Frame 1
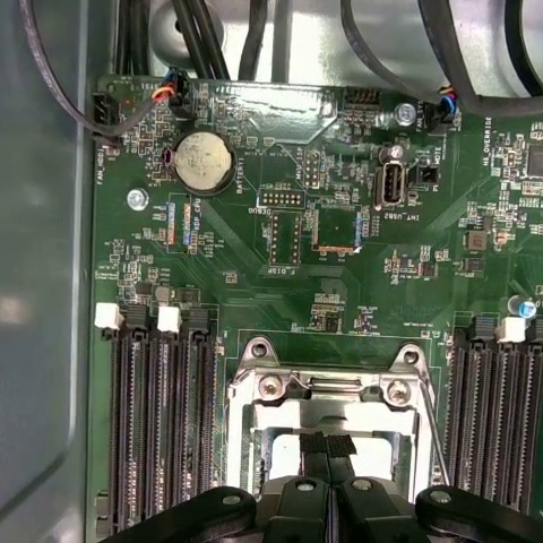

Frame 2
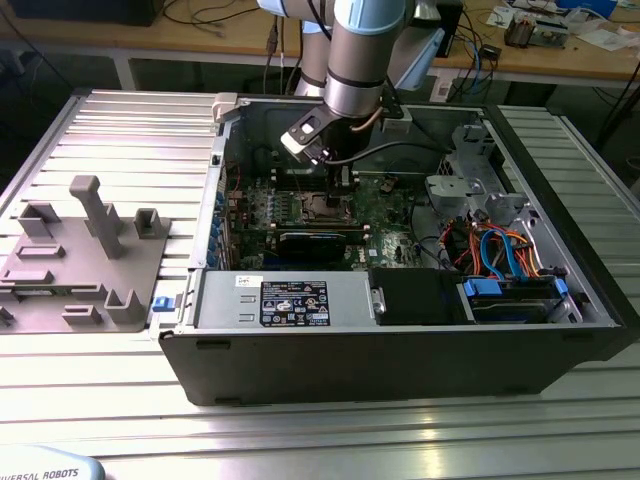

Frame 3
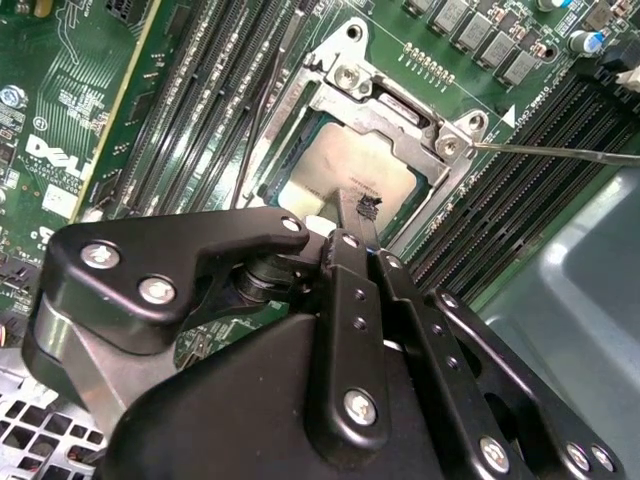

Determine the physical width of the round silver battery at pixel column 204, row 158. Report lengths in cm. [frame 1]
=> Around 2.1 centimeters
